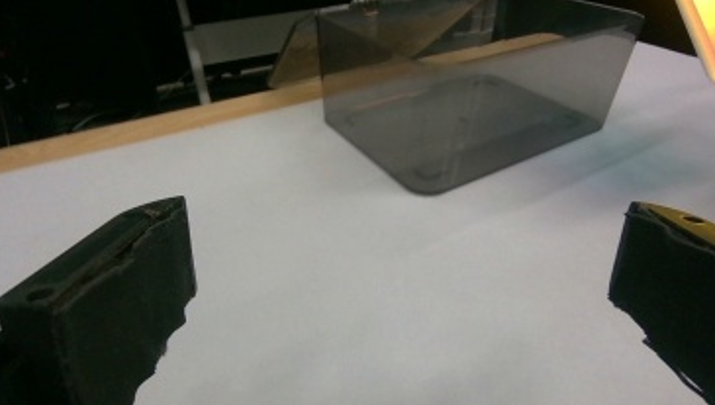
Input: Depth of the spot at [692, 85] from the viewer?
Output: Somewhere near 47.0cm.
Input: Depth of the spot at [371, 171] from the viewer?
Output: Somewhere near 34.1cm.
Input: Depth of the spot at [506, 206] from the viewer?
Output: Somewhere near 30.2cm.
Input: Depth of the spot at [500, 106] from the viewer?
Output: Somewhere near 29.6cm.
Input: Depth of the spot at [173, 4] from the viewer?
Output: Somewhere near 154.0cm.
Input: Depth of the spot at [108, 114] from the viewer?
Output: Somewhere near 167.2cm.
